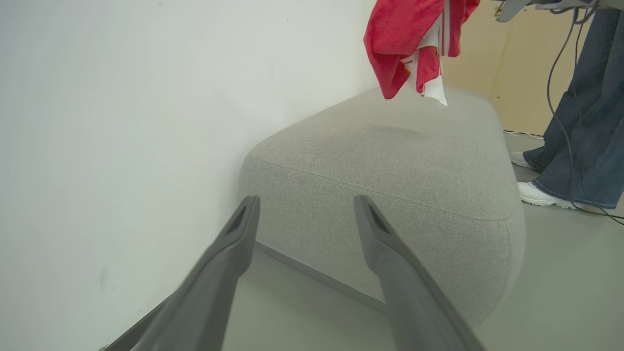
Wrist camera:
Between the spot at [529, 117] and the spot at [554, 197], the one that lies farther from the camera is the spot at [529, 117].
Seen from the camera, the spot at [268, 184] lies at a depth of 49 cm.
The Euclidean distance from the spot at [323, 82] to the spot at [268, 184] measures 50 cm.
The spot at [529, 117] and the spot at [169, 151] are 229 cm apart.
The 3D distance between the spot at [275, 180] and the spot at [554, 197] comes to 109 cm.
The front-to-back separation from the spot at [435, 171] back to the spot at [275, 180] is 9 cm.
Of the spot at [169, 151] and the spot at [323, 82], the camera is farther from the spot at [323, 82].
